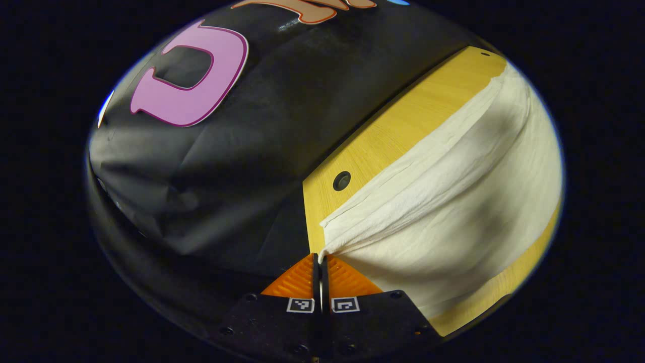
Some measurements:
| depth of the spot at pixel (263, 216) (millimetres) | 461 |
| farther from viewpoint the spot at pixel (314, 98) vs the spot at pixel (344, 174) | spot at pixel (344, 174) |
| the black booth wall @ (227, 176) distance to camera (millimetres) | 338 |
| nearer of the spot at pixel (280, 287) and the spot at pixel (228, 148) | spot at pixel (280, 287) |
| distance between the spot at pixel (344, 174) and the black booth wall @ (227, 176) (millimetres) | 283 |
